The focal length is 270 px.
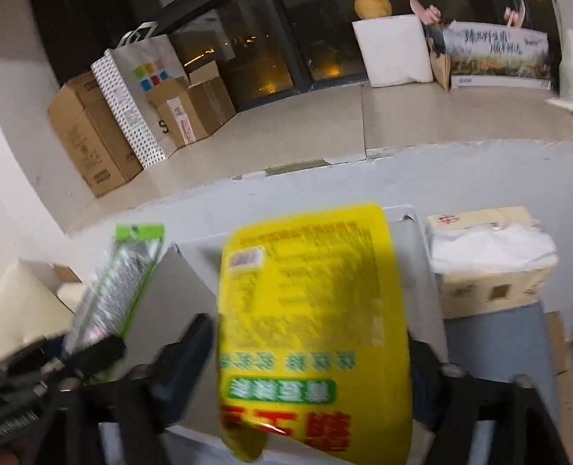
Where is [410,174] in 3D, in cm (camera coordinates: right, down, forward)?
(15.8, -7.6, 31.2)

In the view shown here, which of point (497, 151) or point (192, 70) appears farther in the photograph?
point (192, 70)

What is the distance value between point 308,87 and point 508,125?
2.093ft

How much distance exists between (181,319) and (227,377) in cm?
25.2

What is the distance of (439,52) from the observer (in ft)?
1.358

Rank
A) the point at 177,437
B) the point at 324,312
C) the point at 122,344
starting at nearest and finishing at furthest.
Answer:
the point at 324,312 → the point at 122,344 → the point at 177,437

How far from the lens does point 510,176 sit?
263 mm

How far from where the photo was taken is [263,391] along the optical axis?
0.275 ft

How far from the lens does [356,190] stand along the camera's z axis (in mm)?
349

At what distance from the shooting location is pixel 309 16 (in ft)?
2.024

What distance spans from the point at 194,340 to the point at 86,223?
752 mm

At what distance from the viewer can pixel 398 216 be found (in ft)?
0.758

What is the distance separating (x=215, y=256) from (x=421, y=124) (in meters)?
0.343

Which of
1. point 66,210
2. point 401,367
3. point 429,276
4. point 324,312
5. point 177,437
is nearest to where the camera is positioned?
point 401,367

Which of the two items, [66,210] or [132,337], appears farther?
[66,210]

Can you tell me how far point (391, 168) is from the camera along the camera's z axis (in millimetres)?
316

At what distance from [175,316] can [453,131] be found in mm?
437

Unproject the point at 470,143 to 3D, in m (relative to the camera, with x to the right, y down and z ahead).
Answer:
(0.226, -0.114, 0.263)

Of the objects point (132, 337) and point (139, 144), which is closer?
point (132, 337)

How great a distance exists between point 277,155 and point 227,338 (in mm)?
340

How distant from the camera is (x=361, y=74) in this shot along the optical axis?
2.291 ft

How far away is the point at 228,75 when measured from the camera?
0.801 meters

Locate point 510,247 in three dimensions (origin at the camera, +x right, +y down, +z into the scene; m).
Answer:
(0.194, 0.010, 0.174)
